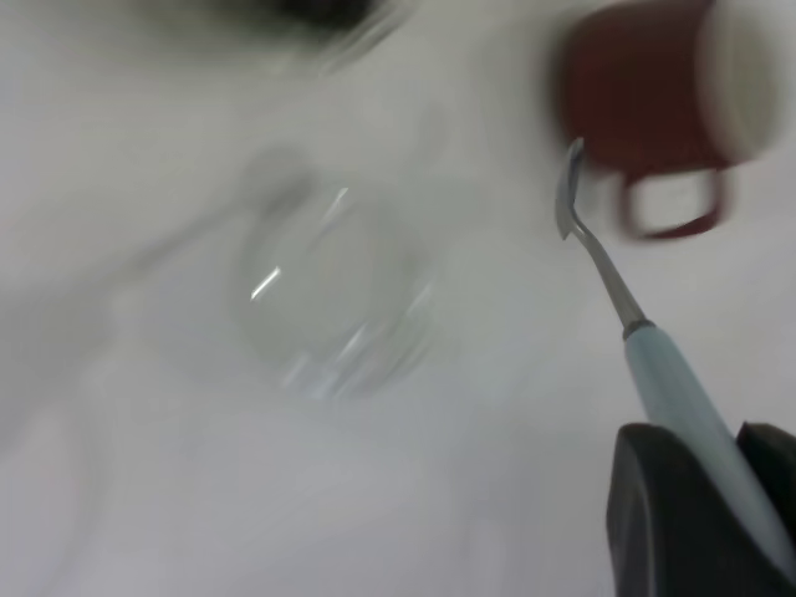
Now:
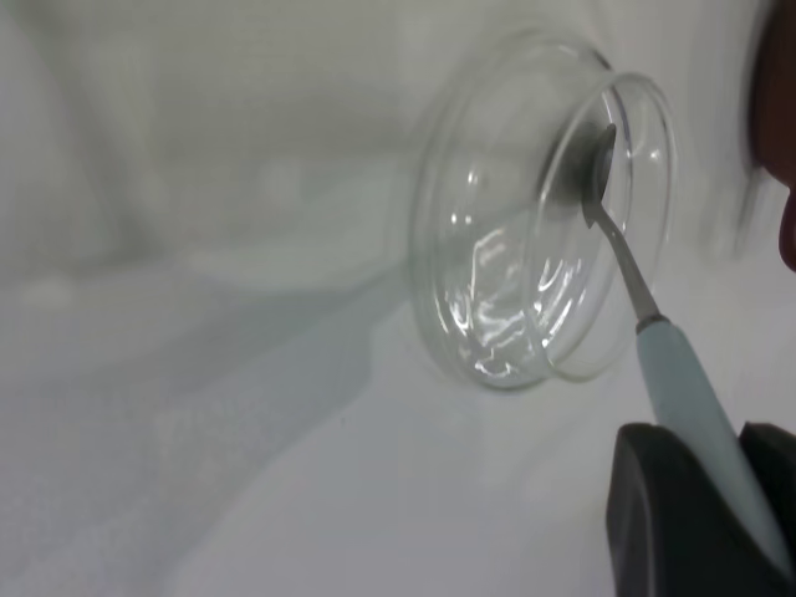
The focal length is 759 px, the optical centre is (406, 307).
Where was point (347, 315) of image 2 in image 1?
[202, 349]
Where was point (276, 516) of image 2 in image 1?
[185, 471]
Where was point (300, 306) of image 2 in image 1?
[166, 350]
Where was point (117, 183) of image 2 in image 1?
[35, 310]
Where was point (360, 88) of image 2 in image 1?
[173, 225]
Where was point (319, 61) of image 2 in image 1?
[140, 219]
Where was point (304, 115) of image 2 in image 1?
[138, 249]
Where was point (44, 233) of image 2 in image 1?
[3, 341]
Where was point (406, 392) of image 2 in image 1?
[265, 388]
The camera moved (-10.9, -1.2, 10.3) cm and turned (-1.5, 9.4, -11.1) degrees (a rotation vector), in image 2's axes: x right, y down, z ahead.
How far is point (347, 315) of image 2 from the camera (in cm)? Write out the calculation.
Same point in image 1: (202, 349)
Lens distortion: small
Without the rotation = (202, 349) rotated by (1.5, -9.4, 11.1) degrees = (59, 276)
Shift in x = 59 - 347 = -288 px
Pixels from centre = 59 - 406 = -347 px
Depth = (focal length × move right - pixels from centre × move ahead) / shift = (759 × (-10.9) - (-347) × 10.3) / (-288) = (-8273.1 - (-3574.1)) / (-288) = -4699 / (-288) = 16.3 cm
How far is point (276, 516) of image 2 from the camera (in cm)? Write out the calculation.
Same point in image 1: (185, 471)
Lens distortion: small
Without the rotation = (185, 471) rotated by (1.5, -9.4, 11.1) degrees = (16, 400)
Shift in x = 16 - 276 = -260 px
Pixels from centre = 16 - 406 = -390 px
Depth = (focal length × move right - pixels from centre × move ahead) / shift = (759 × (-10.9) - (-390) × 10.3) / (-260) = (-8273.1 - (-4017)) / (-260) = -4256.1 / (-260) = 16.4 cm
